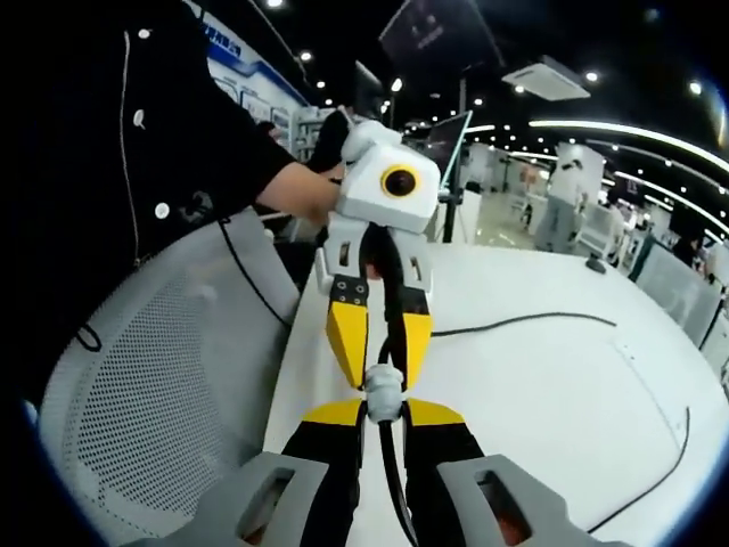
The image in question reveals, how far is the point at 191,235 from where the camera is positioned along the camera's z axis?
0.210m

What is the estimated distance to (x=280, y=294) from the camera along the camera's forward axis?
34.4 centimetres

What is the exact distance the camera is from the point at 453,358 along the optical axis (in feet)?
0.933

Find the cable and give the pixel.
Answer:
(393, 480)

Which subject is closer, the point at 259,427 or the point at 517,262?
the point at 259,427

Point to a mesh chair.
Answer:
(161, 388)

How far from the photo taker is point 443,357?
286mm

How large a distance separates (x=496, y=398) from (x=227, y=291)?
0.330 metres

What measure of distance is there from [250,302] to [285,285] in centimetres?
10.0

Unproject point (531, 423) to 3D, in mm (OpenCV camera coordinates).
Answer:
(174, 156, 190)

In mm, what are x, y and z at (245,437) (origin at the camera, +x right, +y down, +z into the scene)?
(-126, 152, 176)

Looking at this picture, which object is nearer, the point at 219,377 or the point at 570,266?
the point at 219,377

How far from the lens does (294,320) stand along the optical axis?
1.093 ft

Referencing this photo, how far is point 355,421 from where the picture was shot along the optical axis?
0.085 m

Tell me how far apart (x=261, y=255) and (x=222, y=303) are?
0.116 meters

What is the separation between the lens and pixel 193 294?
0.628 ft

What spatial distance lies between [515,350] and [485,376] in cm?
7.8

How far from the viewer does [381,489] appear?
14.4 cm

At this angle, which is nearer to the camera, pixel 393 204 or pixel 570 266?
pixel 393 204
